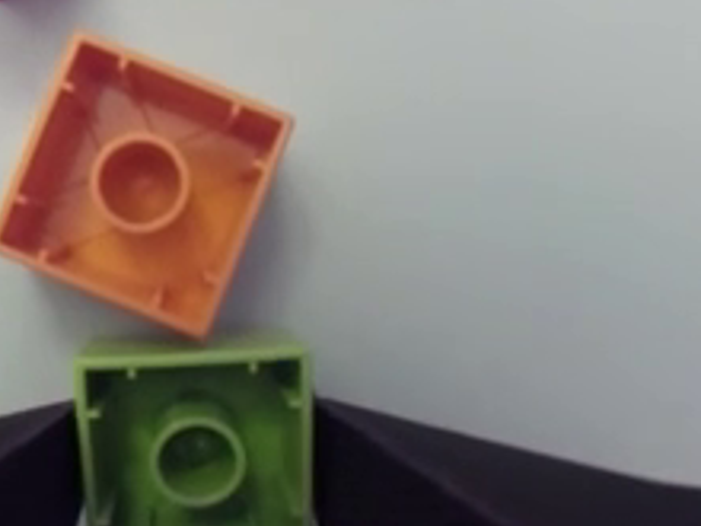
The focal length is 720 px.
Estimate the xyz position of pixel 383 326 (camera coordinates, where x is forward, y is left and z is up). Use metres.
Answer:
(0.122, -0.006, -0.011)

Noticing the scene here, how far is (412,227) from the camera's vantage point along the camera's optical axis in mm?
122

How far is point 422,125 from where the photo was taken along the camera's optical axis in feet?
0.399

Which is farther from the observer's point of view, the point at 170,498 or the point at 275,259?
the point at 275,259

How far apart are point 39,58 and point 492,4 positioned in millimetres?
80

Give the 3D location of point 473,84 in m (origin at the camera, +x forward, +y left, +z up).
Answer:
(0.123, -0.022, 0.031)

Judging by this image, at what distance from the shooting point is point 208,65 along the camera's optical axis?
112mm

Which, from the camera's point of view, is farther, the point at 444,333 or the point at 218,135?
the point at 444,333

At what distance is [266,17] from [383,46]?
0.068ft

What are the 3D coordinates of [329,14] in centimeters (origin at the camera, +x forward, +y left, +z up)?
(11.7, 0.2, 4.2)

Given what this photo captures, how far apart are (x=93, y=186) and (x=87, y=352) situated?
0.078ft

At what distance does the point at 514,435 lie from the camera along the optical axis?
130 mm

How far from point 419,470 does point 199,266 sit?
0.044 meters

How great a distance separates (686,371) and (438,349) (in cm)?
5.8

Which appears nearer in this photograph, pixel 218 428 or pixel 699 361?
pixel 218 428

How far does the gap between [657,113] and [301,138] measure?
0.240ft

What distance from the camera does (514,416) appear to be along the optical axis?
130mm

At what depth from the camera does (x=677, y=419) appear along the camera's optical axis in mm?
140

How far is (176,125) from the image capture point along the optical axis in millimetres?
98

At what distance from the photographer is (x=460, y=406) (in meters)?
0.127

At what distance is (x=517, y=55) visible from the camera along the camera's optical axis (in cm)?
12.5

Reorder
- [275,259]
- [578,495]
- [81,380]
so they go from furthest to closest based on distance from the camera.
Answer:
[275,259] → [81,380] → [578,495]

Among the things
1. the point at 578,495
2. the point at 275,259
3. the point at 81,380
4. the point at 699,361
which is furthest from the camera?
the point at 699,361
